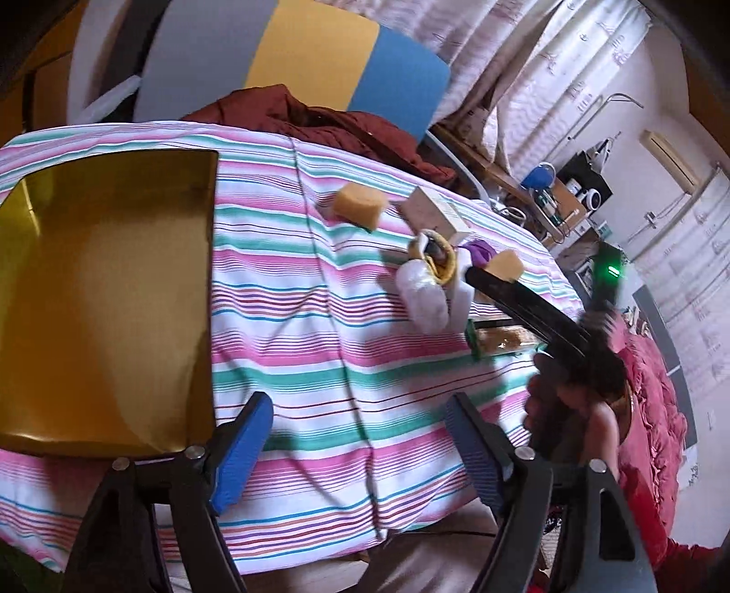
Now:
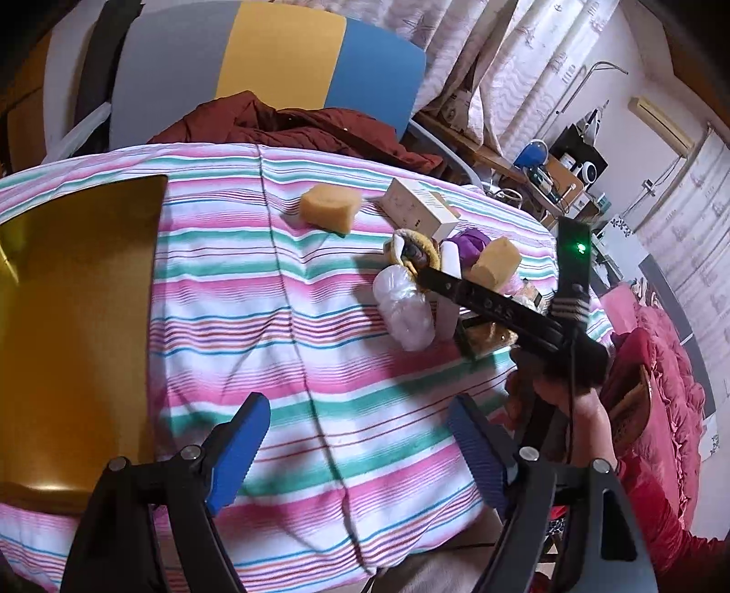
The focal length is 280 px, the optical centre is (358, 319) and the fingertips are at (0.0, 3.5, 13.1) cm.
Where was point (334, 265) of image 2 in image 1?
[362, 256]
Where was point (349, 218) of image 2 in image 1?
[377, 216]
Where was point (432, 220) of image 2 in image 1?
[449, 227]
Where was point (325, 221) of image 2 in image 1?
[356, 216]
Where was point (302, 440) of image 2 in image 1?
[334, 402]
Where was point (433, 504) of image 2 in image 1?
[440, 473]
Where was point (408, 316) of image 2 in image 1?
[427, 306]
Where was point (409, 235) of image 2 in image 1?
[433, 235]
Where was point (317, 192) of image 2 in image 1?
[352, 190]
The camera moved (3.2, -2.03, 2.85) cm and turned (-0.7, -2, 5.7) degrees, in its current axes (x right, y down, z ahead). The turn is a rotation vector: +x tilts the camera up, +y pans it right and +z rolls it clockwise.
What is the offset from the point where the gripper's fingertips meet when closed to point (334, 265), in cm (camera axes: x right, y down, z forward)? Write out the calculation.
Same point in image 1: (362, 256)
Lens distortion: small
Without the rotation = (362, 256) rotated by (0.7, 2, -5.7) degrees = (365, 252)
Shift in x = 365 - 334 = 31 px
Pixels from centre = 365 - 358 = 7 px
Depth = (focal length * move right - pixels from centre * move ahead) / shift = (280 * 3.2 - 7 * 2.85) / 31 = (896 - 19.95) / 31 = 876.05 / 31 = 28.3 cm
Right of the camera = (x - centre x) * depth / focal length = (334 - 358) * 28.3 / 280 = -2.4 cm
Down from the camera = (y - centre y) * depth / focal length = (265 - 319) * 28.3 / 280 = -5.5 cm
From the fingertips = (right, down, depth) - fingertips = (-2.4, -5.5, 28.3) - (0.0, 3.5, 13.1) = (-2.4, -9.0, 15.2) cm
Between the fingers? no
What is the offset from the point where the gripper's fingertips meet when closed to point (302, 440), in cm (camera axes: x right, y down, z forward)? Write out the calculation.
Same point in image 1: (334, 402)
Lens distortion: too large to triangulate
Depth ~ 16.9 cm
Right of the camera ~ -3.7 cm
Down from the camera ~ 7.9 cm
From the fingertips = (right, down, depth) - fingertips = (-3.7, 7.9, 16.9) - (0.0, 3.5, 13.1) = (-3.7, 4.4, 3.8) cm
Between the fingers? no
